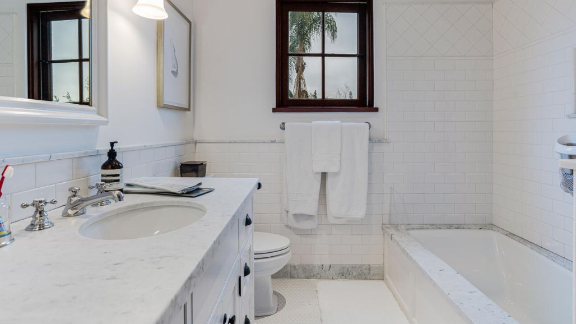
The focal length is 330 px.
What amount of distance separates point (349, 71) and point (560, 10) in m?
1.27

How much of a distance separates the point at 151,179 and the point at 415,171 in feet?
6.16

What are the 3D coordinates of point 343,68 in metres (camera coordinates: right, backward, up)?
(0.42, -2.52, 0.72)

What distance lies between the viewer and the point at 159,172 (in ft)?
6.22

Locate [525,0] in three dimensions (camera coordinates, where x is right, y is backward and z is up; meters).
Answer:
(1.52, -2.11, 1.03)

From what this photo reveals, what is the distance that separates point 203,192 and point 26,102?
586 mm

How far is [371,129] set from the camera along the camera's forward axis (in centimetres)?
246

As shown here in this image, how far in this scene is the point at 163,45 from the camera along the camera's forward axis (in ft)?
6.16

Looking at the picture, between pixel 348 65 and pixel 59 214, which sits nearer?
pixel 59 214

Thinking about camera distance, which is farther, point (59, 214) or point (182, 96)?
point (182, 96)

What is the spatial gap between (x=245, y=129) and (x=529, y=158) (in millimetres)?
1918

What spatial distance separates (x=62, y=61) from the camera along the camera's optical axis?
1059 millimetres

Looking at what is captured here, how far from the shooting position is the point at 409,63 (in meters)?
2.43

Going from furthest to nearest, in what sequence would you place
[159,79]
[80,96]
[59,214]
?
[159,79]
[80,96]
[59,214]

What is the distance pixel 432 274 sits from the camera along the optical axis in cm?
165

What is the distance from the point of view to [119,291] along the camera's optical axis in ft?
1.56

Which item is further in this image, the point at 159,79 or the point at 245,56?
the point at 245,56

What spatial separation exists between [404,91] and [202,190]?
5.88 ft

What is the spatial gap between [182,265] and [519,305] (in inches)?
88.3

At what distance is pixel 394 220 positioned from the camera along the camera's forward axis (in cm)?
250

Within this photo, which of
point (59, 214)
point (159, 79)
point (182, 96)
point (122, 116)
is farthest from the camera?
point (182, 96)

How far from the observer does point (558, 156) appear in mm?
1865

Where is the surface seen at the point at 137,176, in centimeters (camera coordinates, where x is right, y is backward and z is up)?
(-75, -164, -7)
